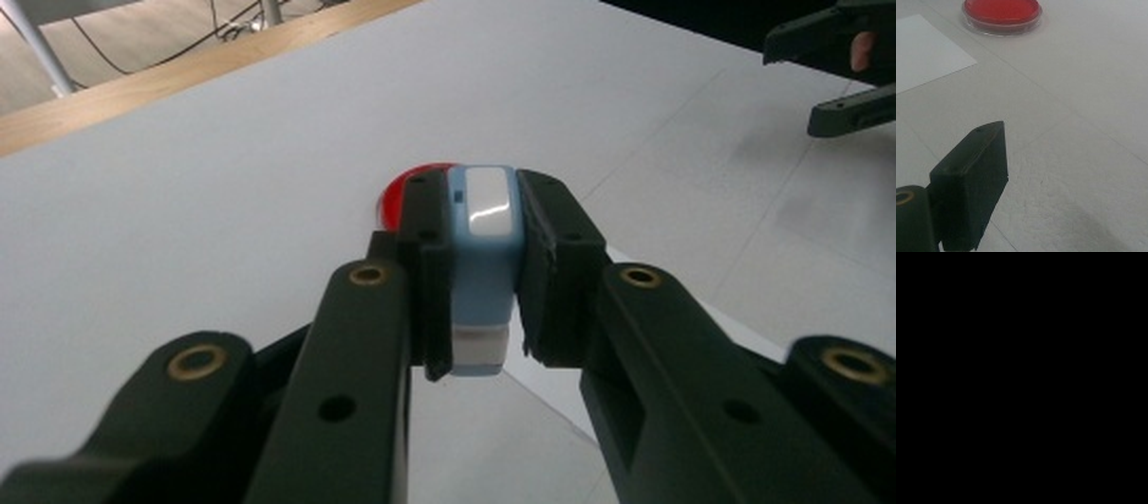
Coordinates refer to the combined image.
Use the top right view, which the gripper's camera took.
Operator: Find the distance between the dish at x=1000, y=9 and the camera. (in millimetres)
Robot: 276 millimetres
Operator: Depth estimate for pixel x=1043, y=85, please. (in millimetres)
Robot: 214 millimetres
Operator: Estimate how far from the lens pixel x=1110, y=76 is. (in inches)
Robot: 8.8 inches
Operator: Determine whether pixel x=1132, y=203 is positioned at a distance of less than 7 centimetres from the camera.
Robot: Nope
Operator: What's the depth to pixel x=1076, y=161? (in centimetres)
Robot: 16.3 centimetres
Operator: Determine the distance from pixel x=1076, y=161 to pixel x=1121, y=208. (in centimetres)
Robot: 3.9 centimetres
